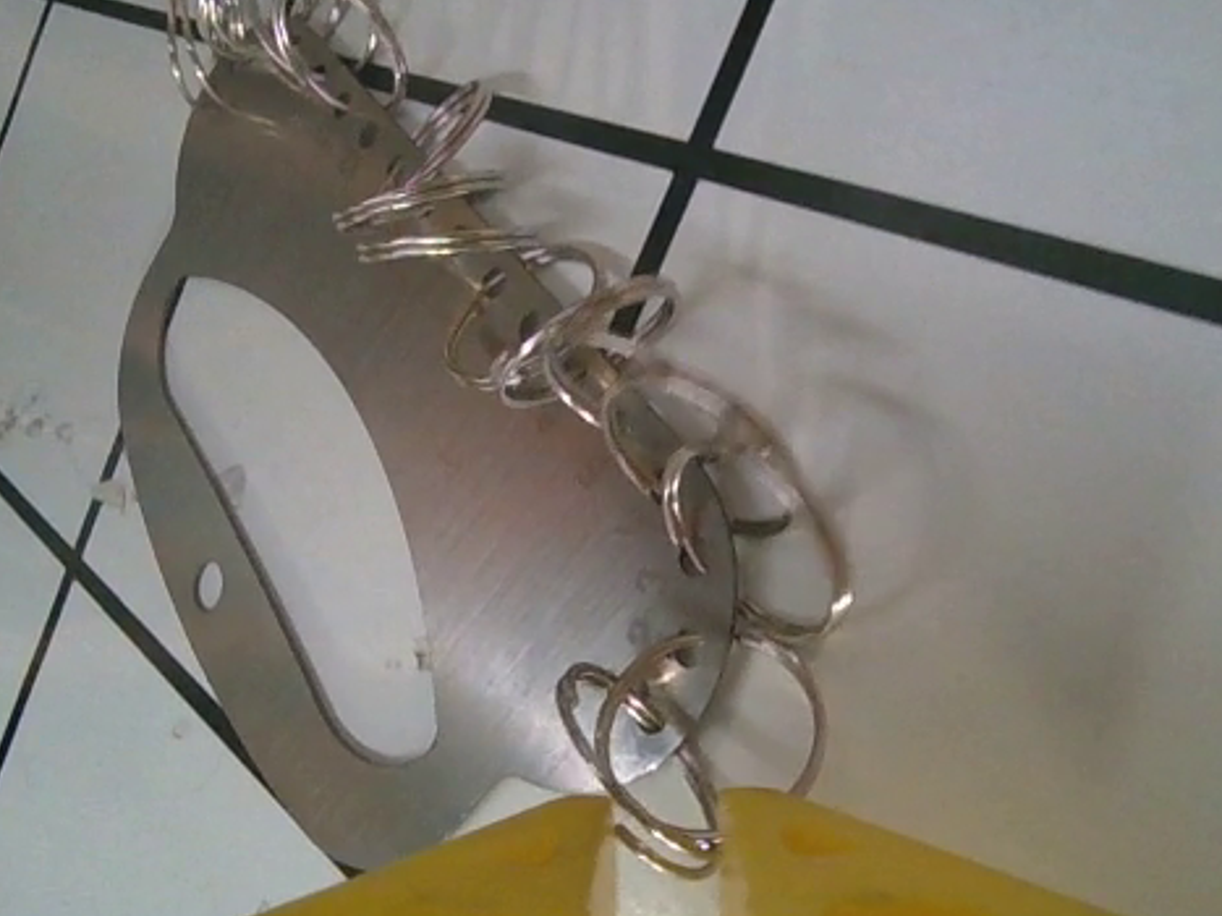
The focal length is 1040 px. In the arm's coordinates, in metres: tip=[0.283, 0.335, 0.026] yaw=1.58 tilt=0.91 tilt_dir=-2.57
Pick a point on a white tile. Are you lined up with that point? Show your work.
White tile: pixel (1173, 45)
Where the gripper would land if it went straight down: (746, 833)
Gap right in the image ≈ 0.049 m
Gap up in the image ≈ 0.070 m
Image right, in the arm's axes = (cos(yaw), sin(yaw)) = (cos(1.58), sin(1.58)) = (-0.009, 1.000)
Image up, in the arm's axes = (-sin(yaw), cos(yaw)) = (-1.000, -0.009)
Move = gap right × image right + gap up × image up = 0.049 × (-0.009, 1.000) + 0.070 × (-1.000, -0.009) = (-0.070, 0.048) m
Goal = tip + move = (0.283, 0.335) + (-0.070, 0.048) = (0.213, 0.383) m
Length of the move = √((-0.070)² + 0.048²) = 0.085 m
Lined up (within 0.02 m)? 0.085 ≥ 0.02, so no
